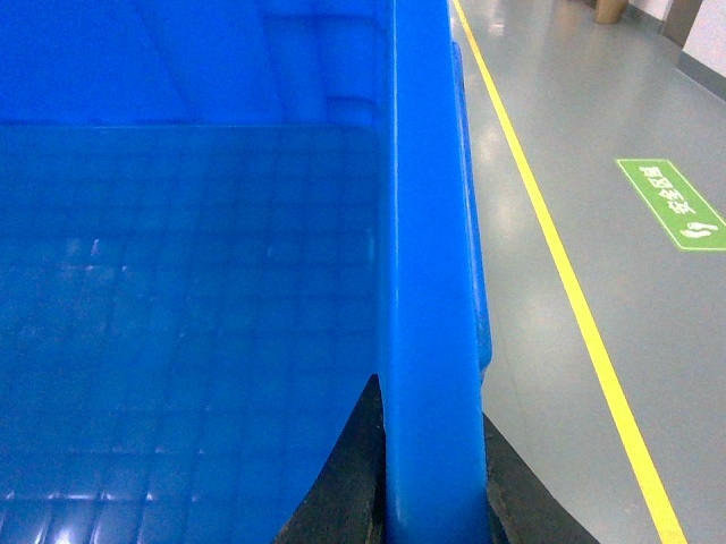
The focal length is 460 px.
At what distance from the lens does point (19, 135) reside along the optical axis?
31.0 cm

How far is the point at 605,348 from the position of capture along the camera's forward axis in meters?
1.429

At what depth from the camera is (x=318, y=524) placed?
6.1 cm

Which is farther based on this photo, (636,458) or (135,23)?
(636,458)

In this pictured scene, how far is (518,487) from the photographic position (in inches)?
2.60

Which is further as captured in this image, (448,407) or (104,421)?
(104,421)

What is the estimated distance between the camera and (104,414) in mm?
230

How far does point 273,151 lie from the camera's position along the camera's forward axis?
0.966 ft

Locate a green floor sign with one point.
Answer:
[670, 204]

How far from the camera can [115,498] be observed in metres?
0.214

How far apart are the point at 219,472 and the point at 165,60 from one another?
225mm

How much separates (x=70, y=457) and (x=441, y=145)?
9.29 inches

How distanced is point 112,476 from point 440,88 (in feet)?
0.748

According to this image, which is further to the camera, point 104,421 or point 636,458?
point 636,458

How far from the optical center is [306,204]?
27.9 cm

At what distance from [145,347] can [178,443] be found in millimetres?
55

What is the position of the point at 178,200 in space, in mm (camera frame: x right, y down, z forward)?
(-119, -51, 282)

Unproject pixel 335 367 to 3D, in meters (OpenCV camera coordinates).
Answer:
(-0.019, 0.045, 0.239)
